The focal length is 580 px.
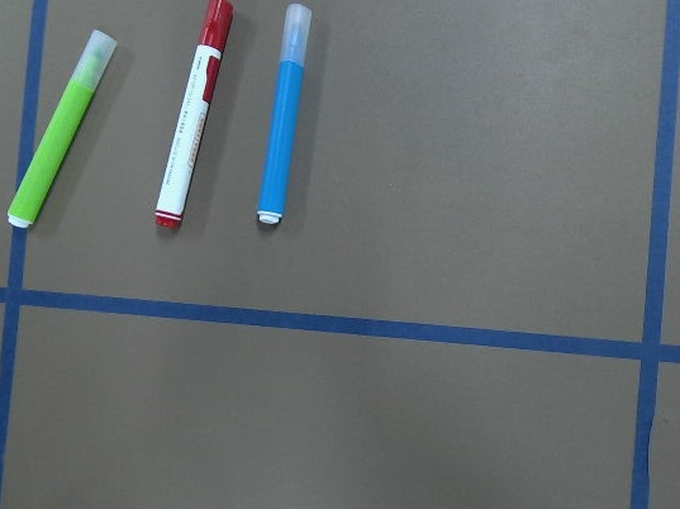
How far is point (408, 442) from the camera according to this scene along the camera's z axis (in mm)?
346

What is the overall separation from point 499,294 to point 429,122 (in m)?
0.112

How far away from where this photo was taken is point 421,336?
349 mm

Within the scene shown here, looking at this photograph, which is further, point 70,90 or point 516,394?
point 70,90

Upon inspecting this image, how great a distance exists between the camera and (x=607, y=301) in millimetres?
337

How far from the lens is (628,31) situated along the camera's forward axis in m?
0.344

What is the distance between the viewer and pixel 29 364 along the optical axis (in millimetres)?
378

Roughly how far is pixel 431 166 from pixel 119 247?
0.663ft

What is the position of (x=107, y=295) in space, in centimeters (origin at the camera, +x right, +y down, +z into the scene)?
(-14.7, 2.6, 37.4)

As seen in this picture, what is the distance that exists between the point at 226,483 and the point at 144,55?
0.275 metres

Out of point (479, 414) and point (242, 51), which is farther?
point (242, 51)

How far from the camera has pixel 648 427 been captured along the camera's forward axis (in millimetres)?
330

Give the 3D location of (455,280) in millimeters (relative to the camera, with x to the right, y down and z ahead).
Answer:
(69, 16, 348)

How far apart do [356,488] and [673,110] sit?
0.959ft

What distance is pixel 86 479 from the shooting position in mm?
369

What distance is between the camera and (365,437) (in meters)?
0.349

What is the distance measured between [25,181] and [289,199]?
0.166m

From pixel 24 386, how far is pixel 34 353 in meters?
0.022

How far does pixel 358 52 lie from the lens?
0.364 meters

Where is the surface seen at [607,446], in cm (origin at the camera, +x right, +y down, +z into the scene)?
(15.5, 11.1, 33.2)

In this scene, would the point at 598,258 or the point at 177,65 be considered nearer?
the point at 598,258
